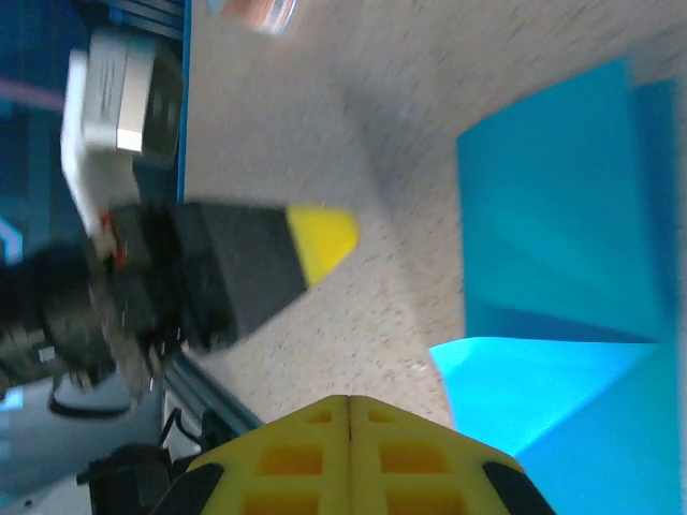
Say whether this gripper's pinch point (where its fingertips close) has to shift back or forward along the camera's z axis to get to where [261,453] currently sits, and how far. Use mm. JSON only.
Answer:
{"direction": "back", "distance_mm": 24}

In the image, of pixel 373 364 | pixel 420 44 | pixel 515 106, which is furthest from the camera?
pixel 373 364

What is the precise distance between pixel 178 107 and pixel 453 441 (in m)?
0.178

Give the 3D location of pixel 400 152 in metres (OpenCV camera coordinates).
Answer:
(0.037, -0.072, 0.279)

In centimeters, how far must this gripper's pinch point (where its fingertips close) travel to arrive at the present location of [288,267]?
8.6

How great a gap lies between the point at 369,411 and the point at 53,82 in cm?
71.5

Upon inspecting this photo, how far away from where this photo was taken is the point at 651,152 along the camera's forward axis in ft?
0.550

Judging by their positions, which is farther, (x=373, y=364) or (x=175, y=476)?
(x=175, y=476)

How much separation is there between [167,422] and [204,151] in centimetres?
42.1

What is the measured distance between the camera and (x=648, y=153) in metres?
0.168

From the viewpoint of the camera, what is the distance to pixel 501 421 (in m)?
0.212

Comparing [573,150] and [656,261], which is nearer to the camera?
[656,261]

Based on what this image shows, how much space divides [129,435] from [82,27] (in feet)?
2.091

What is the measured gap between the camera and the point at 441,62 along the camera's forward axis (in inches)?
9.91

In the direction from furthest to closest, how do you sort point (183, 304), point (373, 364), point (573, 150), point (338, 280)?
1. point (338, 280)
2. point (373, 364)
3. point (573, 150)
4. point (183, 304)

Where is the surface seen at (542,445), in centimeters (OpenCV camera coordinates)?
(9.6, 8.9, 20.2)

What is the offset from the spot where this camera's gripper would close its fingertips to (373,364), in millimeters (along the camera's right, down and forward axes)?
(18, 38, 206)

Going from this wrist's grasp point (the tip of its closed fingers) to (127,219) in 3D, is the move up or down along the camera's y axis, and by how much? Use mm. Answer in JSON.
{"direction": "up", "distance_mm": 49}

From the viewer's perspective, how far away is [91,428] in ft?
2.175

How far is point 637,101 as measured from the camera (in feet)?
0.562

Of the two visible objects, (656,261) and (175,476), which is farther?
(175,476)

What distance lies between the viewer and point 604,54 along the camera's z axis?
0.594ft

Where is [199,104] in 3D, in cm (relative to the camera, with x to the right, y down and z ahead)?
(-20.6, -22.2, 59.1)

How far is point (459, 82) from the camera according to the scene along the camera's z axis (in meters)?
0.242

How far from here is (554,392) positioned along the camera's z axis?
0.645 ft

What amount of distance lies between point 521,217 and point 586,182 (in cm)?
3.4

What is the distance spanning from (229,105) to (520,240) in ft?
1.358
